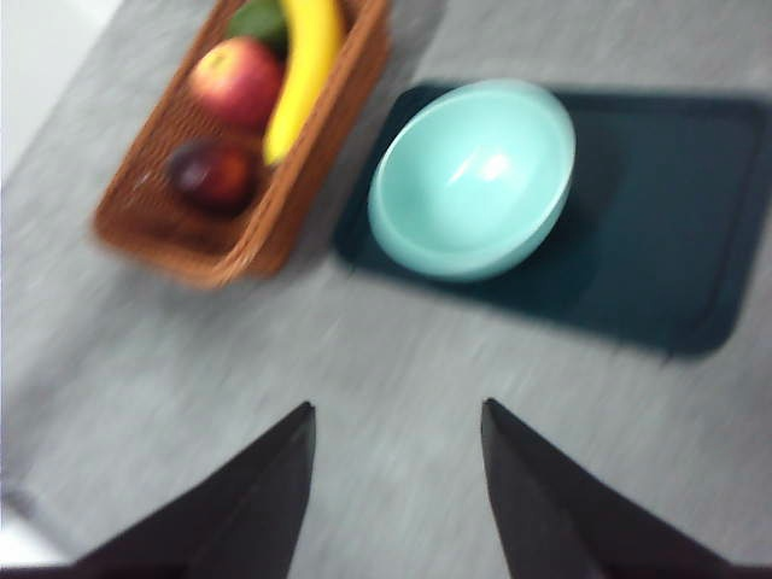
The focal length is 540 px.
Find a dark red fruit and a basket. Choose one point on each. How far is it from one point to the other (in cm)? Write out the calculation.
Dark red fruit: at (210, 171), depth ≈ 42.4 cm
Basket: at (140, 220), depth ≈ 48.2 cm
Gap in the image plane ≈ 8.7 cm
Depth gap = 48.2 - 42.4 = 5.8 cm
Straight-line distance = √(gap in the image plane² + depth gap²) = √(8.7² + 5.8²) = 10.5 cm
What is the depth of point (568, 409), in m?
0.301
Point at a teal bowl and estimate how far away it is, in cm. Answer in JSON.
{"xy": [471, 186], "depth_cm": 37.6}
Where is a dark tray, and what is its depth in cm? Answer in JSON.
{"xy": [644, 259], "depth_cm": 31.1}
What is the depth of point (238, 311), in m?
0.436
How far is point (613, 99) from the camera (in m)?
0.360
